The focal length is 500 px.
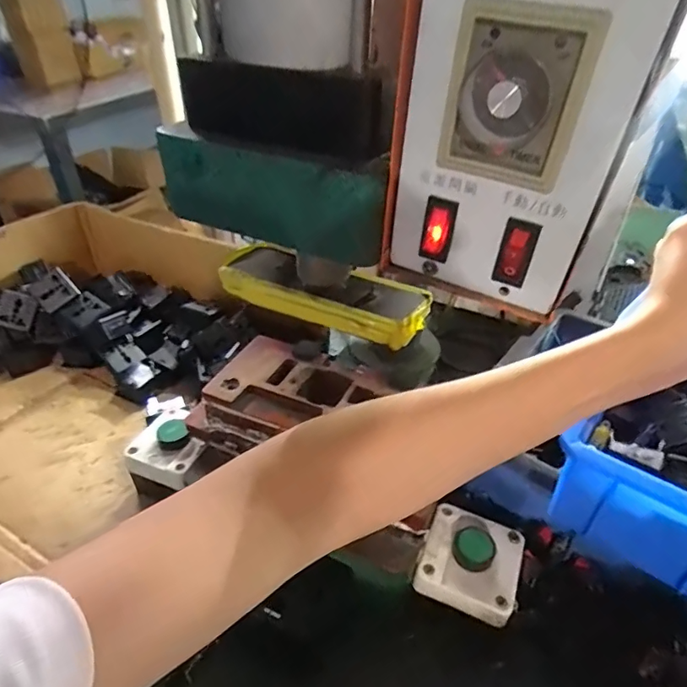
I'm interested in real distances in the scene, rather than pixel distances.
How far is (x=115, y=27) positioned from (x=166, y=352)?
4.862 ft

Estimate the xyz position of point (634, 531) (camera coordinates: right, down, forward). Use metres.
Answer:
(0.173, 0.112, 0.299)

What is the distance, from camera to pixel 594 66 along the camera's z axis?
0.17m

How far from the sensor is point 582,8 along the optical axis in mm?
159

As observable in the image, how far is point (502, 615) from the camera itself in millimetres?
340

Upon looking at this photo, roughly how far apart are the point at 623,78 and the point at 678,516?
8.90 inches

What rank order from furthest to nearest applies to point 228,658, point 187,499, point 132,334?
point 132,334 → point 228,658 → point 187,499

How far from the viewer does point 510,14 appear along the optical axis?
17.0 cm

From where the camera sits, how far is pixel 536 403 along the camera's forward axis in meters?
0.26

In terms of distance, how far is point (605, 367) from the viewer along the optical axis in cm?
26.2

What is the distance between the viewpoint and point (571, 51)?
16.9cm

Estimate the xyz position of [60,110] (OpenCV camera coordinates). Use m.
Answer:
(-0.726, -0.596, 1.284)

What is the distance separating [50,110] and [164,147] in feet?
4.13

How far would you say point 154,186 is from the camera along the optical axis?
207.0 centimetres

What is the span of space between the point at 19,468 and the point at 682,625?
55.2 cm

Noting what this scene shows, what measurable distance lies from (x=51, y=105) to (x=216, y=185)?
1.32 m

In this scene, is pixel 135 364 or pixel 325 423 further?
pixel 135 364

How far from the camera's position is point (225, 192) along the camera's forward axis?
25.8 centimetres

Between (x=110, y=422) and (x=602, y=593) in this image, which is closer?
(x=602, y=593)

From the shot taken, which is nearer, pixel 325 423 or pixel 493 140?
pixel 493 140

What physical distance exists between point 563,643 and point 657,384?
0.21 metres

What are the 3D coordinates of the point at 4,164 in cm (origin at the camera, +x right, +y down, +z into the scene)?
(-108.1, -57.2, 159.7)

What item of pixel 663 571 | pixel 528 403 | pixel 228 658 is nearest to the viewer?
pixel 528 403
